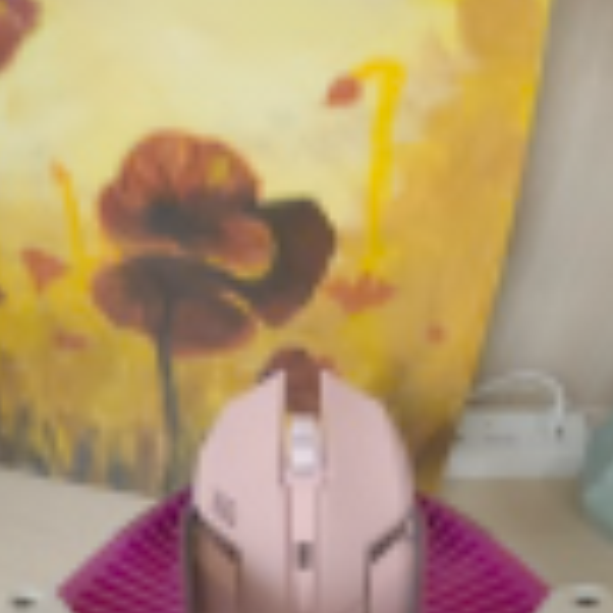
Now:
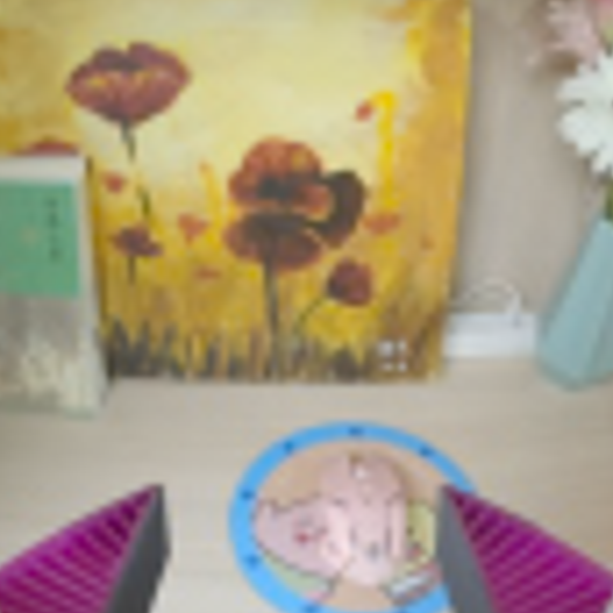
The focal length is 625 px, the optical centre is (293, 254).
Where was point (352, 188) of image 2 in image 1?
[311, 230]
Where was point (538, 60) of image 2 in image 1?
out of view
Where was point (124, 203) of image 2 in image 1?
out of view
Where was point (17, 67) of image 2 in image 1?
out of view
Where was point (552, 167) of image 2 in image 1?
out of view
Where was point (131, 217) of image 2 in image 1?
out of view
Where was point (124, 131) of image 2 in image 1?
out of view
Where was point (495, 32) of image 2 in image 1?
out of view
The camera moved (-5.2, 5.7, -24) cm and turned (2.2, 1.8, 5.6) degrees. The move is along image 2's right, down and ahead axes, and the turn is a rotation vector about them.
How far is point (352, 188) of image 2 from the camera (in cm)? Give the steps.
Same point in image 1: (311, 230)
Lens distortion: small
Without the rotation = (311, 230) rotated by (-2.2, -1.8, -5.6) degrees = (290, 253)
Disparity in y = 253 - 188 = 65 px
Pixels from centre = 253 - 254 = -1 px
Depth = (focal length * move down - pixels from centre * move ahead) / disparity = (625 * 5.7 - (-1) * (-24)) / 65 = (3562.5 - 24) / 65 = 3538.5 / 65 = 54.4 cm
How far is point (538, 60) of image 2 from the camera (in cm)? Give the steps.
Same point in image 1: out of view, so can't triangulate
Depth ~ 55.4 cm
